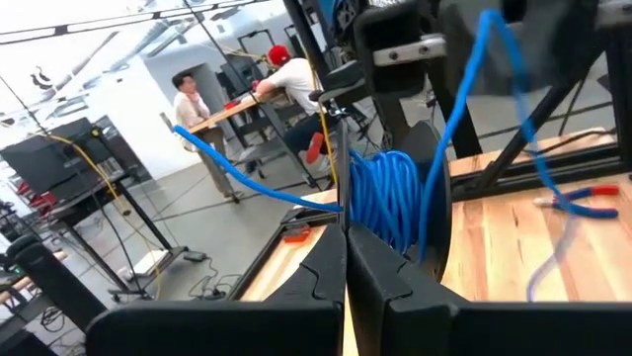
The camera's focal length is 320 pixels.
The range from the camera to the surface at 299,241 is 826 millimetres.
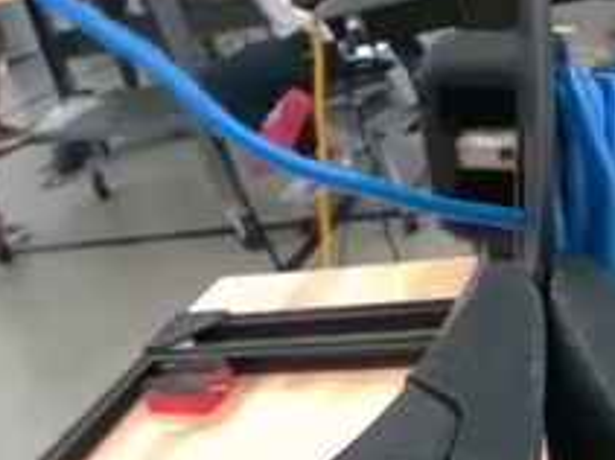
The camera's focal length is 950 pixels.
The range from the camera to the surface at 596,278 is 91 millimetres.
